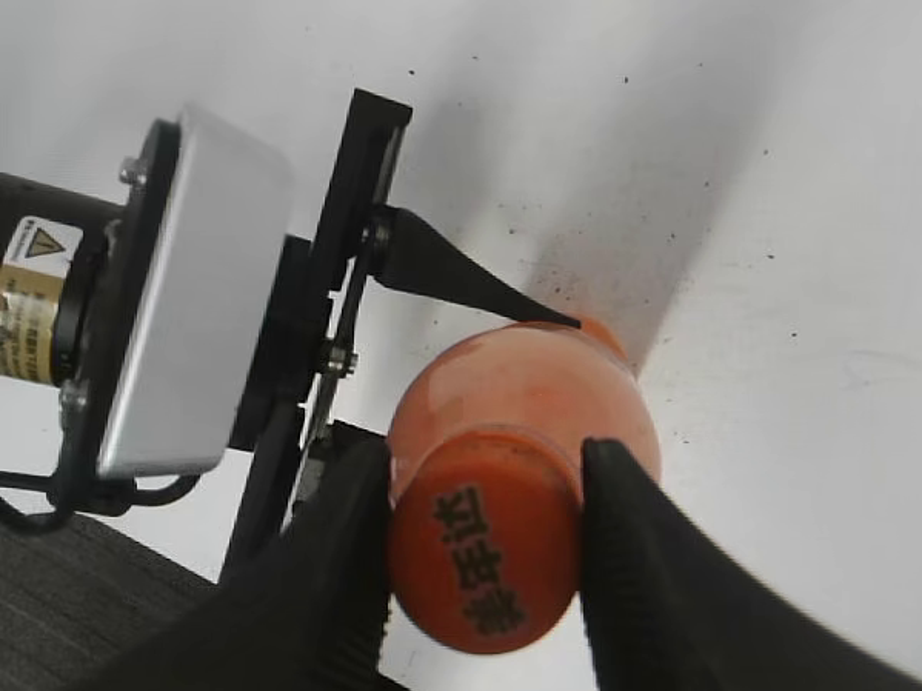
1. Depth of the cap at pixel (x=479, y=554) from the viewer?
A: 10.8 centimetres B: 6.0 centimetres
A
